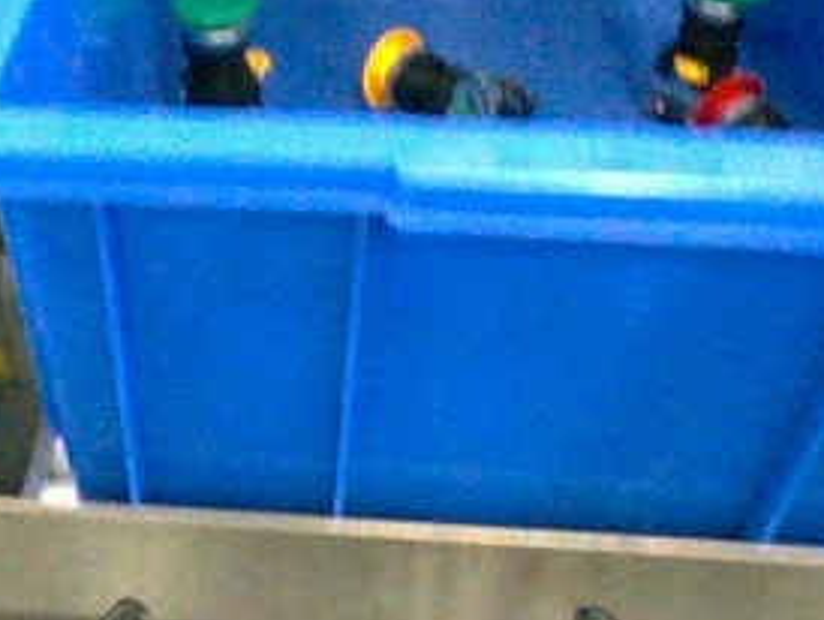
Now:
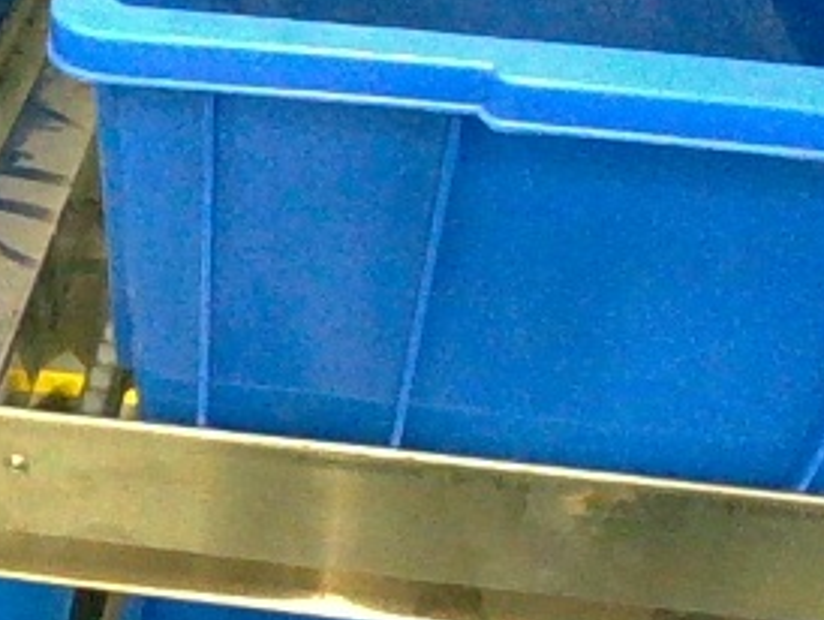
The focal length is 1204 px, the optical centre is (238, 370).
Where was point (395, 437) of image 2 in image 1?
[335, 508]
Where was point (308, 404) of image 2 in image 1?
[242, 479]
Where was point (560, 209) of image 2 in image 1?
[483, 288]
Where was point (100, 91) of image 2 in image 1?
out of view
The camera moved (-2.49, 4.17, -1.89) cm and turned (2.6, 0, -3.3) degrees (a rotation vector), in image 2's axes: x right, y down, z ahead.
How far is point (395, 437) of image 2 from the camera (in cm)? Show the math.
In image 1: (335, 508)
Lens distortion: small
With the camera's turn undone = (335, 508) rotated by (-2.6, 0, 3.3) degrees = (326, 569)
Parallax in y = 569 − 437 = 132 px
Pixels from centre = 569 − 370 = 199 px
Depth = (focal length × move down − pixels from centre × move ahead) ÷ parallax = (1204 × 4.17 − 199 × (-1.89)) ÷ 132 = (5020.68 − (-376.11)) ÷ 132 = 5396.79 ÷ 132 = 40.9 cm
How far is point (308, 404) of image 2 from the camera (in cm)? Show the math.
In image 1: (242, 479)
Lens distortion: small
With the camera's turn undone = (242, 479) rotated by (-2.6, 0, 3.3) degrees = (234, 534)
Parallax in y = 534 − 404 = 130 px
Pixels from centre = 534 − 370 = 164 px
Depth = (focal length × move down − pixels from centre × move ahead) ÷ parallax = (1204 × 4.17 − 164 × (-1.89)) ÷ 130 = (5020.68 − (-309.96)) ÷ 130 = 5330.64 ÷ 130 = 41.0 cm
